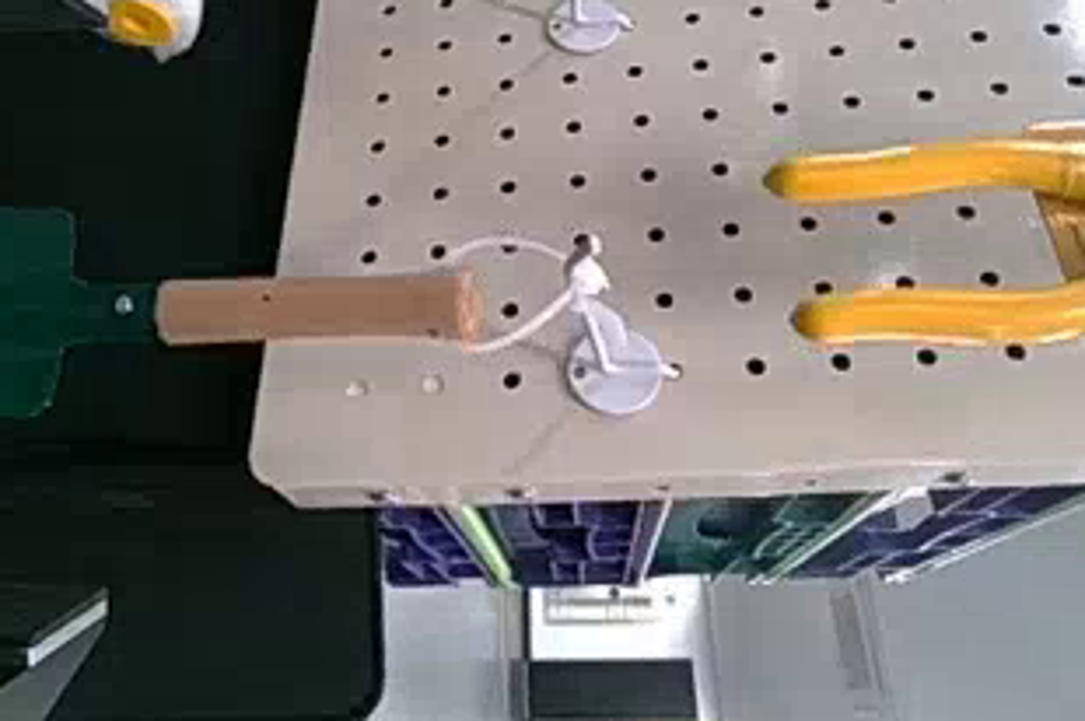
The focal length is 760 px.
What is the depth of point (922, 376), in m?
0.258
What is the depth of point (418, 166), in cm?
33.1
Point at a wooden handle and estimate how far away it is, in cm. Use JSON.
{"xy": [215, 313], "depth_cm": 20.8}
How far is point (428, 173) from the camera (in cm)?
32.9
